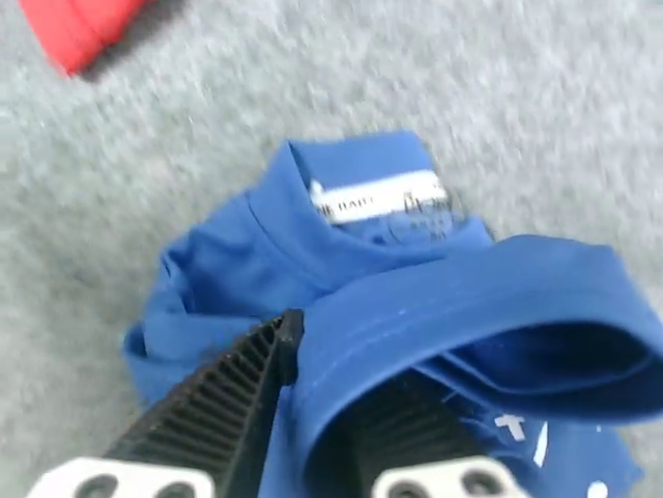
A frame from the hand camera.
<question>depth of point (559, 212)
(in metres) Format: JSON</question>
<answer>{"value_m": 0.180}</answer>
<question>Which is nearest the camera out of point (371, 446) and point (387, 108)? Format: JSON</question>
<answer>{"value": "point (371, 446)"}</answer>
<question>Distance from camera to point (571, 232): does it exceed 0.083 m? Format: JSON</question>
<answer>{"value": true}</answer>
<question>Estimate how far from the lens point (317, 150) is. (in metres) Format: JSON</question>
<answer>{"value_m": 0.163}</answer>
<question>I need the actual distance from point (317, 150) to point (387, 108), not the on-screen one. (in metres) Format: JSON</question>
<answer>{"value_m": 0.034}</answer>
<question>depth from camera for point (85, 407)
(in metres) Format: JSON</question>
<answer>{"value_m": 0.163}</answer>
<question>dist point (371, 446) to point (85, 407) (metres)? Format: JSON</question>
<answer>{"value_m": 0.124}</answer>
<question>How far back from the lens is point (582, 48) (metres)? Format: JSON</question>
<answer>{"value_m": 0.182}</answer>
